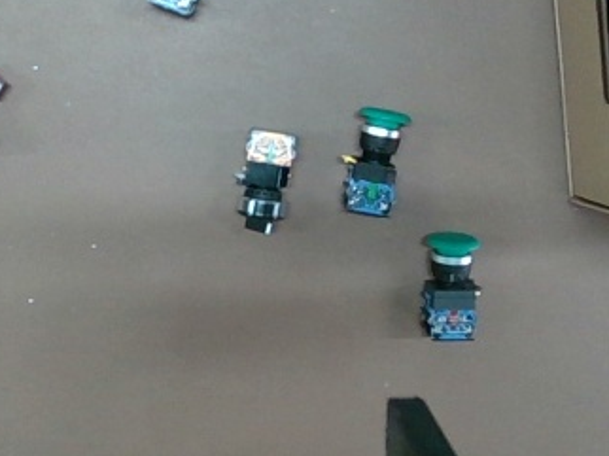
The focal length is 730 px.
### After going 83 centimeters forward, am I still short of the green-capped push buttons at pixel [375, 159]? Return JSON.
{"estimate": false}

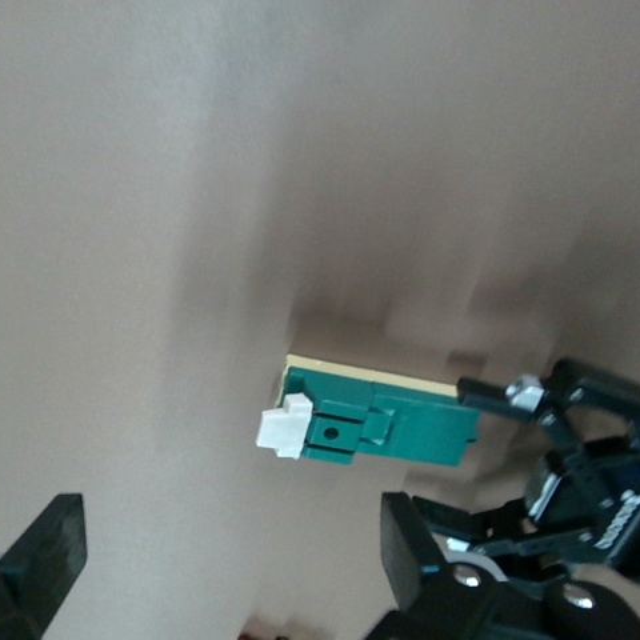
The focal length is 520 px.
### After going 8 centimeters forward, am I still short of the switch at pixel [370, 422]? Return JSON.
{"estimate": true}

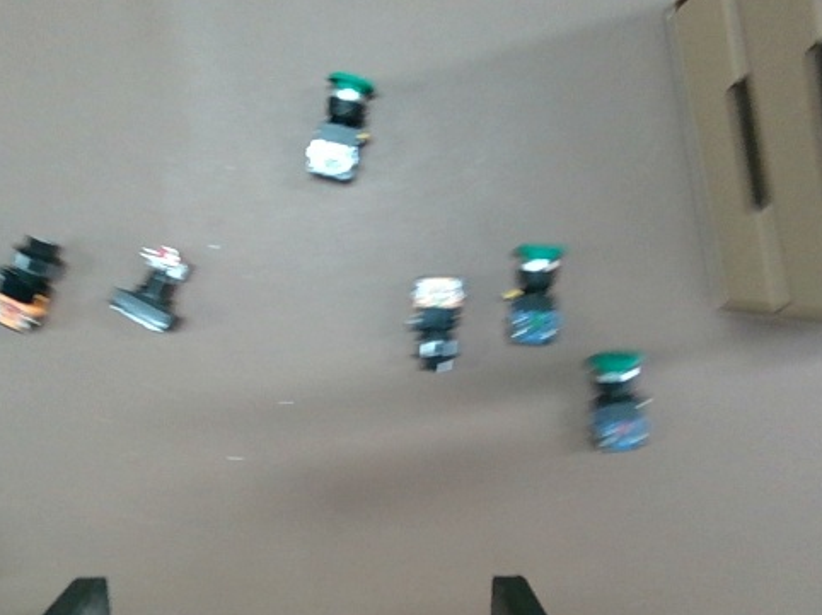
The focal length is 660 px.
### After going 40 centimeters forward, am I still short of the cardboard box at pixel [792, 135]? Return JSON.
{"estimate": false}

